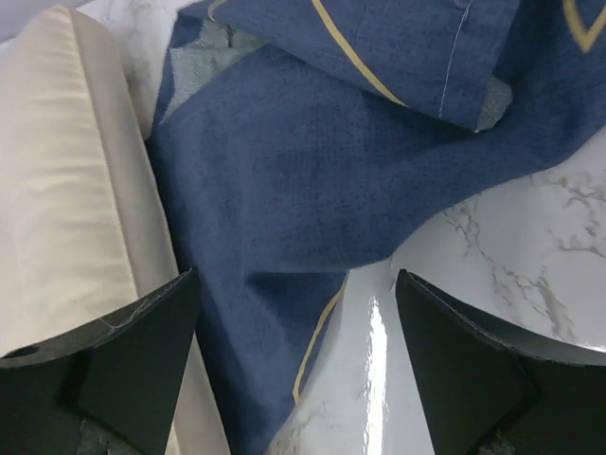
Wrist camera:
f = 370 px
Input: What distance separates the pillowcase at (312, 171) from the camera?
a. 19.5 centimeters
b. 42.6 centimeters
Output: a
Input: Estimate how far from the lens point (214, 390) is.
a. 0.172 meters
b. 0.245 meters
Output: b
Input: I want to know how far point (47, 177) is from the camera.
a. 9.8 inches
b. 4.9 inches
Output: a
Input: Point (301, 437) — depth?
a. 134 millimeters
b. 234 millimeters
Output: b
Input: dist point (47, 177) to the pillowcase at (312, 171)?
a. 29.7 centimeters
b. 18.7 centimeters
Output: b
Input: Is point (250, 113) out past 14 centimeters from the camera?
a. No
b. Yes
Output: b
